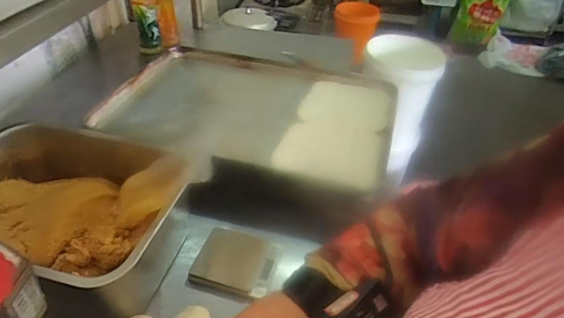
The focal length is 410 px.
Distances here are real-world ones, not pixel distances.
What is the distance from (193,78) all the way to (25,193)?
48.3 cm

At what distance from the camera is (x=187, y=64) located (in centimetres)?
106.3

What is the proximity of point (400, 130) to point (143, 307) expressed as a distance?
4.445 feet

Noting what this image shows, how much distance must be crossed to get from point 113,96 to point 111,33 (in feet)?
1.896

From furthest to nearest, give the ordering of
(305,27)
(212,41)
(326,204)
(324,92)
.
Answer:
(305,27)
(212,41)
(324,92)
(326,204)

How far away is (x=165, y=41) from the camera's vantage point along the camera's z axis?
1.264 metres

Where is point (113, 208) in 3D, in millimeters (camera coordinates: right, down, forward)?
(-240, 71, 584)

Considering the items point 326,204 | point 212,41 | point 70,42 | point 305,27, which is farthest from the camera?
point 305,27

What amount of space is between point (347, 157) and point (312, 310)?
1.644ft

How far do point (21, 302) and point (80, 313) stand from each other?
0.744ft

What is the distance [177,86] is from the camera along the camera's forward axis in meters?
0.976

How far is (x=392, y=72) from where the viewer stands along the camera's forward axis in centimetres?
152.1

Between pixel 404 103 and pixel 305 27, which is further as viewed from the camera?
pixel 305 27

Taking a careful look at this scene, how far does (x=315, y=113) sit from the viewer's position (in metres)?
0.888

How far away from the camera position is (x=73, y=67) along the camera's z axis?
122.0cm

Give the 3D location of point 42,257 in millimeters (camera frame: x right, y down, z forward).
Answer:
(-311, 127, 532)

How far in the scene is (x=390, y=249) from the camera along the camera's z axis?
36.8 centimetres

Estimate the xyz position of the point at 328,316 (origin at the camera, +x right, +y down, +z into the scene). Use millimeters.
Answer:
(36, 122, 317)

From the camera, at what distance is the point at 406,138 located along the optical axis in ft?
5.799

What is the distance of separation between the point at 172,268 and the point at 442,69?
51.51 inches

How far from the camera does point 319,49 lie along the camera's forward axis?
1448 millimetres

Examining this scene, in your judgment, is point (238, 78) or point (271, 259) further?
point (238, 78)
